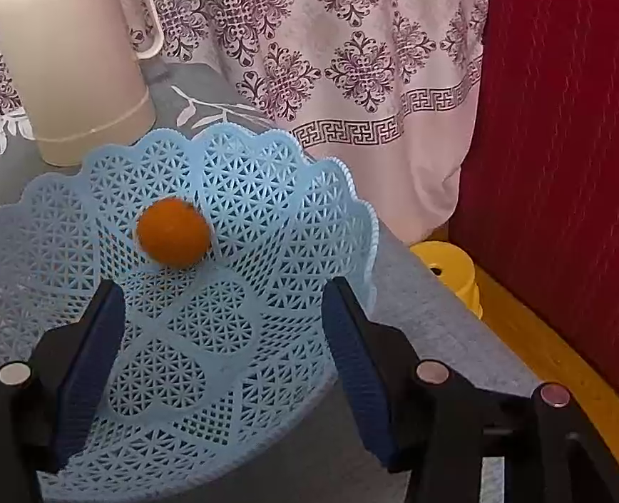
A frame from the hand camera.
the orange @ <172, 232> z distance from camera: 22 cm
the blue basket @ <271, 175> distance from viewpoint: 23 cm
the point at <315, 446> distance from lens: 16 cm
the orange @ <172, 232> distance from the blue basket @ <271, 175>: 6 cm
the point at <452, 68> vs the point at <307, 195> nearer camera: the point at <307, 195>
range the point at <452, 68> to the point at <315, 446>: 86 cm
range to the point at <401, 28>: 76 cm
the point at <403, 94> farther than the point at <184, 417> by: 65 cm
